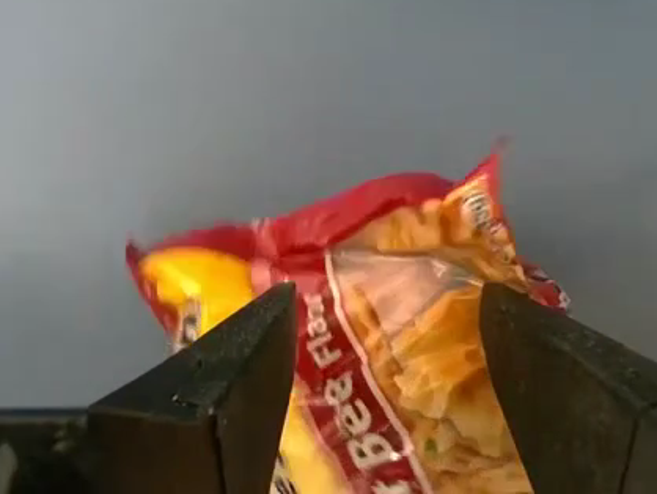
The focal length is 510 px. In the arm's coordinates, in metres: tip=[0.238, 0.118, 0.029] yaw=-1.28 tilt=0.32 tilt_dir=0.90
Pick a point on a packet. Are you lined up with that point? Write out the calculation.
Packet: pixel (390, 250)
Spot straight below the gripper: (391, 302)
Offset right in the picture ≈ -0.001 m
Offset up in the picture ≈ 0.011 m
Picture right, in the arm's axes = (cos(yaw), sin(yaw)) = (cos(-1.28), sin(-1.28)) = (0.287, -0.958)
Picture up, in the arm's axes = (-sin(yaw), cos(yaw)) = (0.958, 0.287)
Move = offset right × picture right + offset up × picture up = -0.001 × (0.287, -0.958) + 0.011 × (0.958, 0.287) = (0.010, 0.004) m
Goal = tip + move = (0.238, 0.118) + (0.010, 0.004) = (0.248, 0.122) m
Distance to move = √(0.010² + 0.004²) = 0.011 m
Lined up (within 0.02 m)? 0.011 < 0.02, so yes
